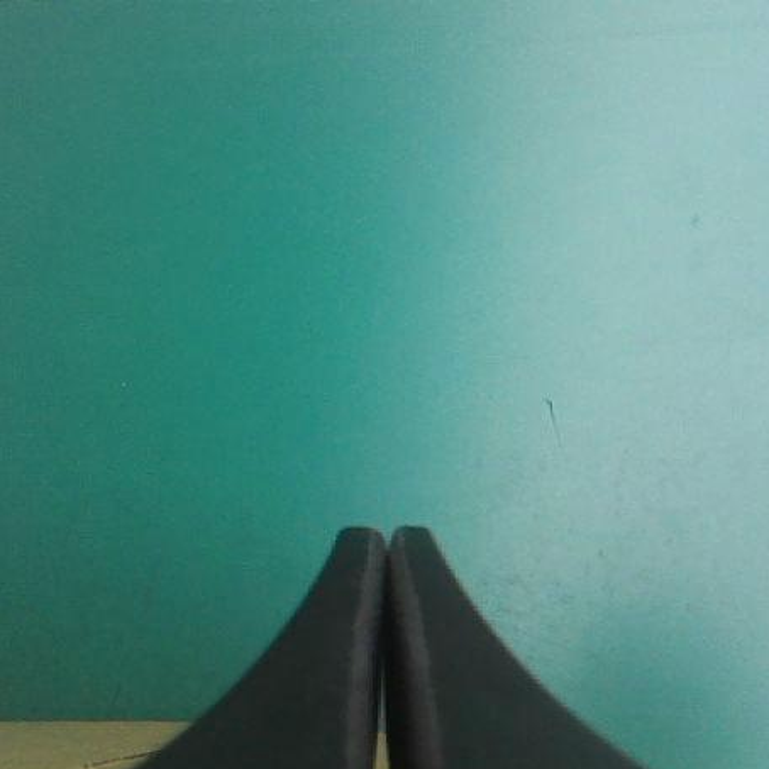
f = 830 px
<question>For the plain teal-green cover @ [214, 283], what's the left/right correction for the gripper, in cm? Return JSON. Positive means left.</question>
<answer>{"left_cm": 7.4}</answer>
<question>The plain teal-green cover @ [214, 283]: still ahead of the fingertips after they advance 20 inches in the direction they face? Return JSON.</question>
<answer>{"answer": false}</answer>
